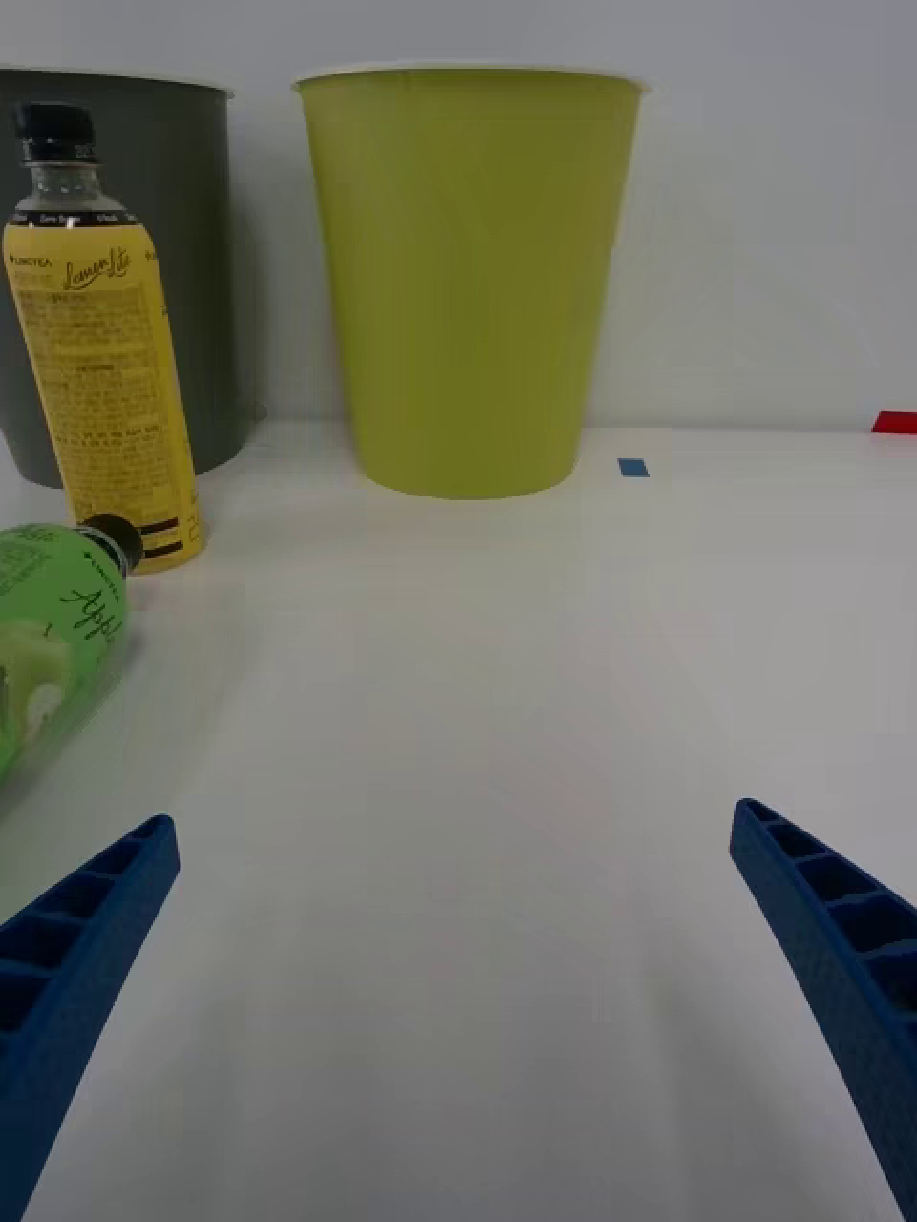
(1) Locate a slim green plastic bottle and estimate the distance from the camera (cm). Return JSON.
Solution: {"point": [50, 623], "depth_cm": 26.0}
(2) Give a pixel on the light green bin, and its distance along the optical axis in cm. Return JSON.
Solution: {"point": [470, 289], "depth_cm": 41.2}
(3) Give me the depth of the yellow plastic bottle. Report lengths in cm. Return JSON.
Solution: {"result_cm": 32.8}
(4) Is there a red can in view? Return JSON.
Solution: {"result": false}
